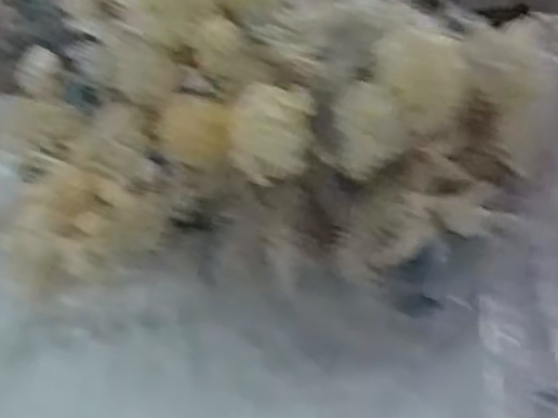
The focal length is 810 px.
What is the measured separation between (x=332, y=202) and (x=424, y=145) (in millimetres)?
201

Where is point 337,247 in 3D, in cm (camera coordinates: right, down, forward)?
(10.4, 6.7, 146.1)

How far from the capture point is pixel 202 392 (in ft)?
4.830

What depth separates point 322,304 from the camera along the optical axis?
1540mm

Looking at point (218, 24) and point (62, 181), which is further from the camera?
point (62, 181)

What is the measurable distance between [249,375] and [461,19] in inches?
30.10

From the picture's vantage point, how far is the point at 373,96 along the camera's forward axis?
1370 mm

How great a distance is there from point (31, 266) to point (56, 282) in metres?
0.055

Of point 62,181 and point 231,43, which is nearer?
point 231,43

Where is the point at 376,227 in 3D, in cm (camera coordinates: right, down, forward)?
(17.4, 3.0, 146.2)

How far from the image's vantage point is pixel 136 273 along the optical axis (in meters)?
1.540

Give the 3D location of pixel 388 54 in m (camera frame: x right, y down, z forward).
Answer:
(0.181, -0.256, 1.321)

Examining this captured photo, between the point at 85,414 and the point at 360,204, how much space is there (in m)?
0.593

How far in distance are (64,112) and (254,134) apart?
604 mm

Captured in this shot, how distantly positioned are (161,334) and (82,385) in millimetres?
164

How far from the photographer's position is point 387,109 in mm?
1395

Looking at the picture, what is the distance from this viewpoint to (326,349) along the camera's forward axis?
1.511 metres

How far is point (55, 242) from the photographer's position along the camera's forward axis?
1.517 m

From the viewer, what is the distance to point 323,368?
4.913 ft

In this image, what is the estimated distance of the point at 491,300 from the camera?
4.213 feet
